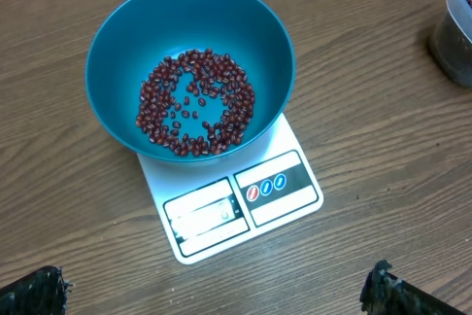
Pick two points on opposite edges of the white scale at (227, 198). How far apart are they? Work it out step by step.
Real size: about 15.1 cm
Edges: (159, 211), (305, 157)
Size in pixels = sqrt((305 - 159)^2 + (211 - 157)^2) = 156 px
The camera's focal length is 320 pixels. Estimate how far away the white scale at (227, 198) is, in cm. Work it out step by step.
Distance = focal length * real size / size in pixels = 320 * 15.1 / 156 = 31.0 cm
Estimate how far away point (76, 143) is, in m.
0.345
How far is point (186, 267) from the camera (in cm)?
30.3
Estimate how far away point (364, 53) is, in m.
0.366
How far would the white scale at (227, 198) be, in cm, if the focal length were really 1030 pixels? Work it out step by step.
Distance = focal length * real size / size in pixels = 1030 * 15.1 / 156 = 99.7 cm
